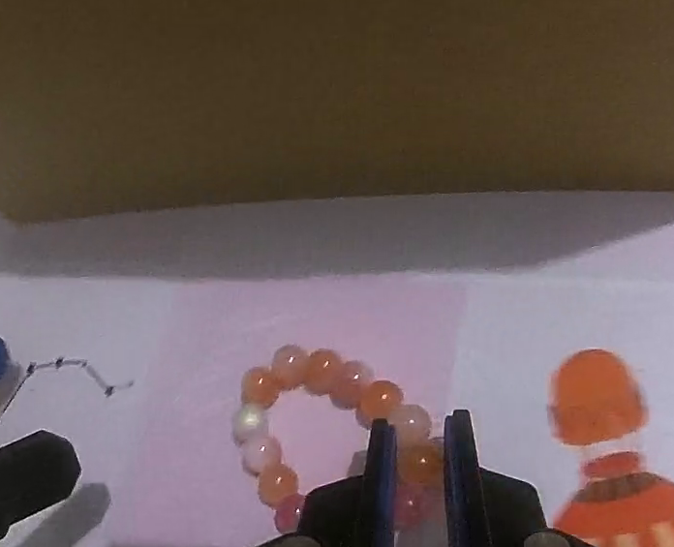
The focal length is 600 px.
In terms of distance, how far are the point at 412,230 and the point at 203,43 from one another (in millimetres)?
75

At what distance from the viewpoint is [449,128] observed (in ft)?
0.446

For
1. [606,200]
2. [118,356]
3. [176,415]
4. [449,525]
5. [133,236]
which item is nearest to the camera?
[449,525]

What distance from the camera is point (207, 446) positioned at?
0.518 ft

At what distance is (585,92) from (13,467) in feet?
0.479

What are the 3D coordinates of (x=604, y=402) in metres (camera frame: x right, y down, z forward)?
(0.059, 0.029, 0.121)

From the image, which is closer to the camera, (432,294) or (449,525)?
(449,525)

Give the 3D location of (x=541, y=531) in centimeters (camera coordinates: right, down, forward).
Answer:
(2.9, 3.7, 7.7)

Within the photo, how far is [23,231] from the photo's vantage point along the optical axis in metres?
0.250

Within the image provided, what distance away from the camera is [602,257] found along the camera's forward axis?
0.450 ft

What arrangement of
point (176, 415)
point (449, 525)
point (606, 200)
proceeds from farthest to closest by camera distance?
point (176, 415)
point (606, 200)
point (449, 525)

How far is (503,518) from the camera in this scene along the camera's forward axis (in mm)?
83

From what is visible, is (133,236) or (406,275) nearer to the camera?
(406,275)

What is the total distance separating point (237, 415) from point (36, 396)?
3.65 inches

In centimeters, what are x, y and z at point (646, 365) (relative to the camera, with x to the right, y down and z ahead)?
(6.9, 2.1, 12.1)

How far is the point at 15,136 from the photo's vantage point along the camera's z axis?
7.00 inches

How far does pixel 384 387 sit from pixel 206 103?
0.084m

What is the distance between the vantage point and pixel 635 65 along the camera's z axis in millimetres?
102

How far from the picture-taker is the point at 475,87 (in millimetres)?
121

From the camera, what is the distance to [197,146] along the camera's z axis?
166 millimetres

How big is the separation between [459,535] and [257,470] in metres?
0.079

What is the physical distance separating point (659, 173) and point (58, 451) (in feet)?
0.564

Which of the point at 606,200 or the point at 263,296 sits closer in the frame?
the point at 606,200
